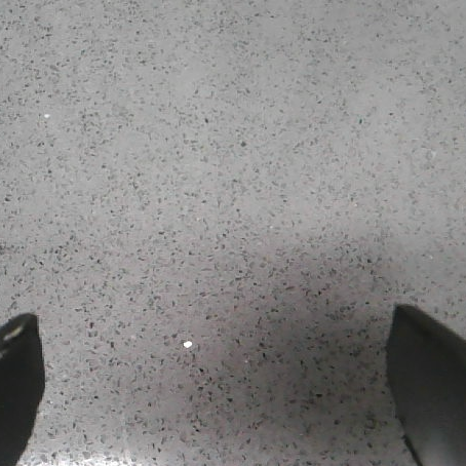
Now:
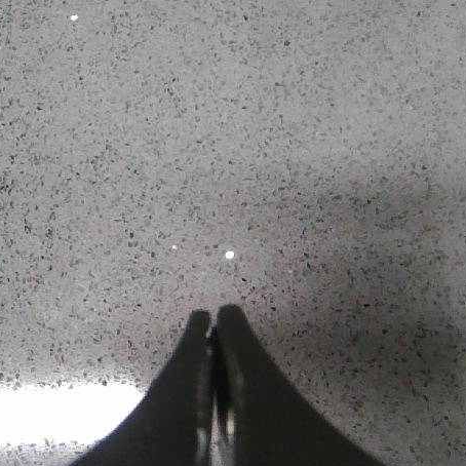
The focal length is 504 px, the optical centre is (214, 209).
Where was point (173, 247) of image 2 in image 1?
[133, 337]
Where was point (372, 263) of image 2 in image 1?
[323, 353]
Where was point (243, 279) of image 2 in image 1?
[201, 370]
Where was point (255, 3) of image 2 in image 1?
[214, 108]
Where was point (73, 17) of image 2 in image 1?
[45, 115]
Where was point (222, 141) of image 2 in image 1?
[182, 232]
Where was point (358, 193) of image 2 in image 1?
[310, 284]
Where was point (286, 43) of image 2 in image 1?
[243, 144]
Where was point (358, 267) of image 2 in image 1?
[311, 357]
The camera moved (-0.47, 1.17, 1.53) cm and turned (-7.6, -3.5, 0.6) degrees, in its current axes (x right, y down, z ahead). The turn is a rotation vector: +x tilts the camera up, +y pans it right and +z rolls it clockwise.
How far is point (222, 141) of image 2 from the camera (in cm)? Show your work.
Same point in image 1: (182, 232)
Lens distortion: small
Corrected for the turn = (182, 232) rotated by (7.6, 3.5, -0.6) degrees = (213, 165)
Shift in y = 165 − 141 = 24 px
Pixels from centre = 165 − 209 = -44 px
Depth = (focal length × move down − pixels from centre × move ahead) / shift = (504 × 1.17 − (-44) × 1.53) / 24 = (589.68 − (-67.32)) / 24 = 657 / 24 = 27.4 cm
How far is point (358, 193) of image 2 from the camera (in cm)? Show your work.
Same point in image 1: (310, 284)
Lens distortion: small
Corrected for the turn = (310, 284) rotated by (7.6, 3.5, -0.6) degrees = (342, 216)
Shift in y = 216 − 193 = 23 px
Pixels from centre = 216 − 209 = 7 px
Depth = (focal length × move down − pixels from centre × move ahead) / shift = (504 × 1.17 − 7 × 1.53) / 23 = (589.68 − 10.71) / 23 = 578.97 / 23 = 25.2 cm
